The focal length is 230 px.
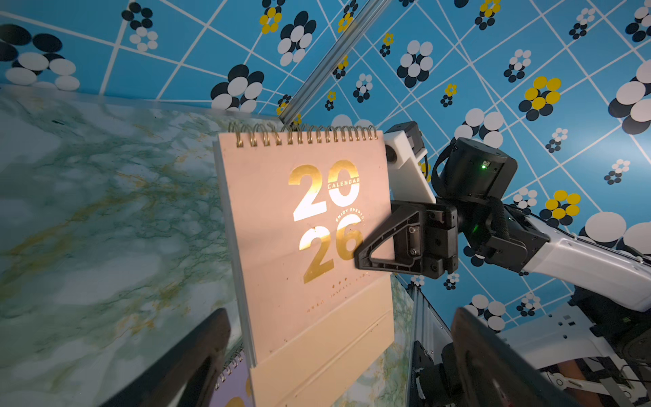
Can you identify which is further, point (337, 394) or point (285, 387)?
point (337, 394)

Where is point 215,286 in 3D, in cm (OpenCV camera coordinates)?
(-16.9, 12.6, 31.9)

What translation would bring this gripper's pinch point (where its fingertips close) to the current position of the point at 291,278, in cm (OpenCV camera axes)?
(-3.1, 0.6, 6.3)

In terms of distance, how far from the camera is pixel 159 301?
0.866ft

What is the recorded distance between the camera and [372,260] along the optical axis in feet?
0.673

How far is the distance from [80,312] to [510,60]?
88.9 cm

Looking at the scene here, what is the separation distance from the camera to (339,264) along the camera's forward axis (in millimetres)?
189

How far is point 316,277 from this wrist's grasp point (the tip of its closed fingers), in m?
0.080

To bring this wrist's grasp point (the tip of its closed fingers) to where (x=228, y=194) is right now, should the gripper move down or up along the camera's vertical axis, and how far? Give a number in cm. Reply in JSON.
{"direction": "up", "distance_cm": 4.9}

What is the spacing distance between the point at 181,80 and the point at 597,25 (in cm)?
92.1

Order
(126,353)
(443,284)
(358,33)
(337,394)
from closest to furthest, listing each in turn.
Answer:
(337,394) → (126,353) → (358,33) → (443,284)

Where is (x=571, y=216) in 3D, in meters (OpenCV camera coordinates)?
(0.616, 0.065, 0.596)

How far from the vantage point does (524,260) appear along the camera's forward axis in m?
0.276

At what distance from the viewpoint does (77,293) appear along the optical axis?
0.729 ft

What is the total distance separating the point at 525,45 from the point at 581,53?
0.117m

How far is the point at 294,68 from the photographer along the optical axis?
2.250 ft

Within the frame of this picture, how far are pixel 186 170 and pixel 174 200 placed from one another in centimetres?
6.9

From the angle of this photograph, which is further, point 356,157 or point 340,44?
point 340,44

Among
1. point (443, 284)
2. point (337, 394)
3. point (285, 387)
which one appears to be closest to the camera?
point (285, 387)

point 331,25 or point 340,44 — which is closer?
point 331,25

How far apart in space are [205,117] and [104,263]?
35.0 centimetres

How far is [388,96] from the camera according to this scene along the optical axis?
28.29 inches

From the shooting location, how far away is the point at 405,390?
0.474m

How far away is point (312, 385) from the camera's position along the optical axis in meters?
0.174

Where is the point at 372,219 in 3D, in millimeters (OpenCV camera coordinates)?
(34, 25, 211)

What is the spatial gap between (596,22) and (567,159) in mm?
291

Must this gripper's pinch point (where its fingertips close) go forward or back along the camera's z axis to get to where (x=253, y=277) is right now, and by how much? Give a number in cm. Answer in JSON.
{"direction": "forward", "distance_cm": 4.6}
